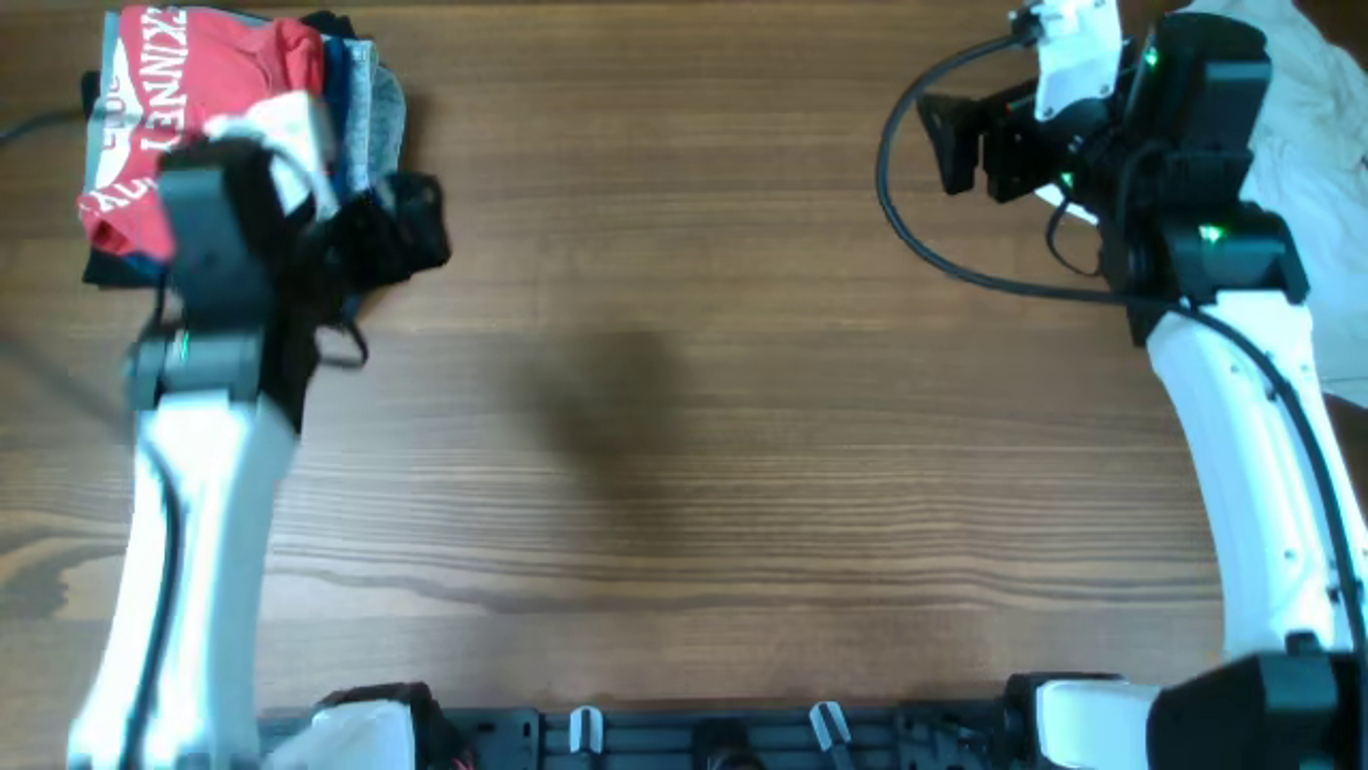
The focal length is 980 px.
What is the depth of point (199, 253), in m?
0.52
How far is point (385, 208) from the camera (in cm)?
63.6
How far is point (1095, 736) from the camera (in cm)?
60.0
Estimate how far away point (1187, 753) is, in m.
0.45
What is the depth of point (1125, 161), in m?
0.57
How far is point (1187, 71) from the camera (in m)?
0.50
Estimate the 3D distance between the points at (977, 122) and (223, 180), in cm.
45.2
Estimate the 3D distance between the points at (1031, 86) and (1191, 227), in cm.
17.3
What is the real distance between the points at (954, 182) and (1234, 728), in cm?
38.3
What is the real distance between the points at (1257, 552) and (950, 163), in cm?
31.8
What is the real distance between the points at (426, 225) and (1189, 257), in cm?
45.8
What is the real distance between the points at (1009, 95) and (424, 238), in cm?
39.6
